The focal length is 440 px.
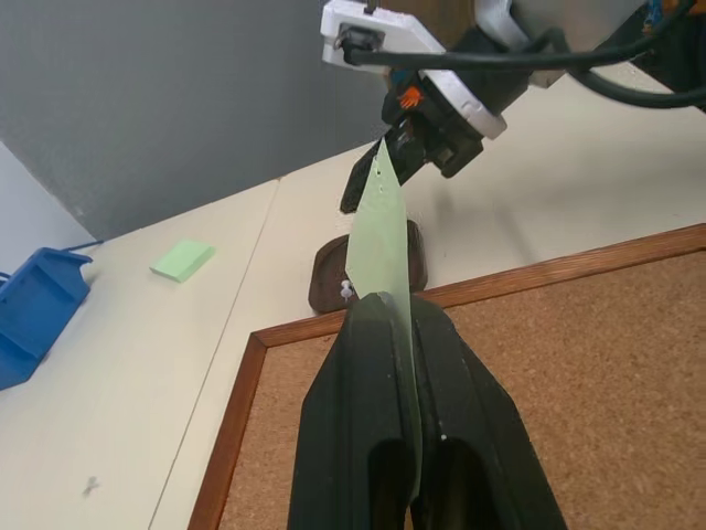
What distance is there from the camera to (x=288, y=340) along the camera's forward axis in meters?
0.294

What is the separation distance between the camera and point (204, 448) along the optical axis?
0.955ft

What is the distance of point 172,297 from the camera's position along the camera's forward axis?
1.568ft

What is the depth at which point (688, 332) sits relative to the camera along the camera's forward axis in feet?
0.613

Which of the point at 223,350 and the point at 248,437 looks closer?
the point at 248,437

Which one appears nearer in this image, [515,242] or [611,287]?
[611,287]

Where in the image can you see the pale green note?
[381,248]

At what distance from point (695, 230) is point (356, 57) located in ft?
0.637

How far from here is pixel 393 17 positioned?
22.3 cm

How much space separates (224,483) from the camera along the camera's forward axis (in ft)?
0.755

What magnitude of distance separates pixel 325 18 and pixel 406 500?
0.232 m

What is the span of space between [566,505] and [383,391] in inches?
5.50

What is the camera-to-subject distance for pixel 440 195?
383mm

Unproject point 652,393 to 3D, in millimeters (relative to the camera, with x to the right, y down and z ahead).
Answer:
(123, 50, 176)

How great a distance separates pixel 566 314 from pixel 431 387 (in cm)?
18.5

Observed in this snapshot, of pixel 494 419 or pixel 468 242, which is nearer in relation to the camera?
pixel 494 419

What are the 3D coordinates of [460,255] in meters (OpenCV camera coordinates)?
(0.080, -0.010, 0.318)

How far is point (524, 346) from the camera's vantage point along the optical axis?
0.218 meters
